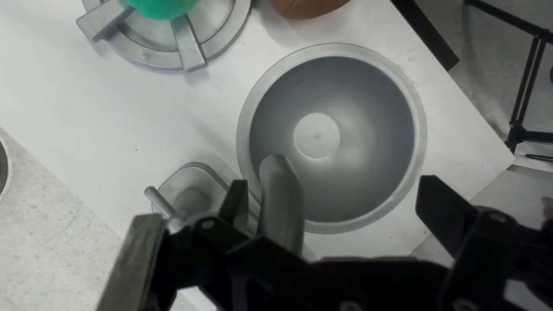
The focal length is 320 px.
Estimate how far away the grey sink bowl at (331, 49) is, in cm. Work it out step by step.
Physical size: about 16.5 cm
Opposite edges: (252, 88), (412, 184)
Size in pixels = sqrt((412 - 252)^2 + (184 - 88)^2) = 187 px
Depth = focal length * physical size / size in pixels = 320 * 16.5 / 187 = 28.2 cm
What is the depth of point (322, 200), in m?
0.300
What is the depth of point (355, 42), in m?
0.275
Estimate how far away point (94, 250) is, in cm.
79.5
